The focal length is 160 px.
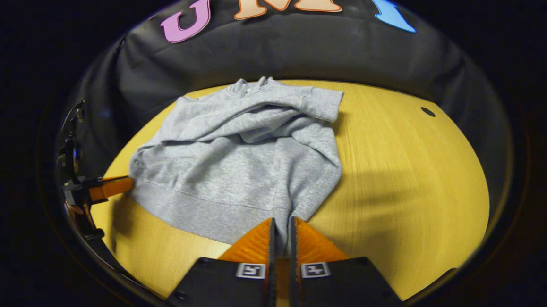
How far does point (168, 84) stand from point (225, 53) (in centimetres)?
33.5

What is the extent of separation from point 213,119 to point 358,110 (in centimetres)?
30.0

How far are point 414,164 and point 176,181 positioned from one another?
1.219ft

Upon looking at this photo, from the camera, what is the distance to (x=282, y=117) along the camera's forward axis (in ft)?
0.679

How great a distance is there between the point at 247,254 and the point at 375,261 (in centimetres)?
12.9

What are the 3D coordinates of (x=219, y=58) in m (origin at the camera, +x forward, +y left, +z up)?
(0.446, 0.215, 0.419)

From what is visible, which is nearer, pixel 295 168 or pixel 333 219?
pixel 333 219

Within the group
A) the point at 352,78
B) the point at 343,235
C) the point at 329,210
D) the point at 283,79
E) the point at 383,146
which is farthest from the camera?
the point at 283,79

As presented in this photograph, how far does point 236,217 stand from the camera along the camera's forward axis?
147mm

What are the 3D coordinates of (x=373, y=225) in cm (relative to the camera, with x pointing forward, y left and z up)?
(11.9, -10.7, -8.7)

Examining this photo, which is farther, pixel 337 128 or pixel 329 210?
pixel 337 128

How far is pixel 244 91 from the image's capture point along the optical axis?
409 mm

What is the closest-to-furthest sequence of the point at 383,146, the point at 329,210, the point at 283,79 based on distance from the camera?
the point at 329,210 → the point at 383,146 → the point at 283,79

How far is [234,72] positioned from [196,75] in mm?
181

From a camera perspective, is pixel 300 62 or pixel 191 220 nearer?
pixel 191 220

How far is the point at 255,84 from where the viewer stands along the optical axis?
0.437 m

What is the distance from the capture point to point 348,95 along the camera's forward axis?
350 mm

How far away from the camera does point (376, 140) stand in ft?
0.700

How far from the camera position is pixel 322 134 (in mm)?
214

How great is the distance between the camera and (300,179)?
0.548 ft

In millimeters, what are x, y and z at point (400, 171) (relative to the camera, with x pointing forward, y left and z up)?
(160, -182, -27)

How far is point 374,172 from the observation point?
0.558ft

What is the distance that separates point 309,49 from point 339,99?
12.94 inches
